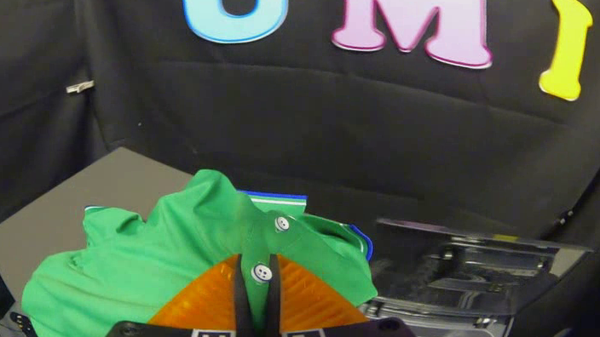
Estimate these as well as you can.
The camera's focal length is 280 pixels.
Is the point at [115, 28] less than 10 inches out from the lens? no
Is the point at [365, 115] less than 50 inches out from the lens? yes
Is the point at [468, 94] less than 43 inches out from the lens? yes
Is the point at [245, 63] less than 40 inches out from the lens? yes
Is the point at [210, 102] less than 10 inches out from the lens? no
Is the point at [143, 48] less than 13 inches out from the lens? no
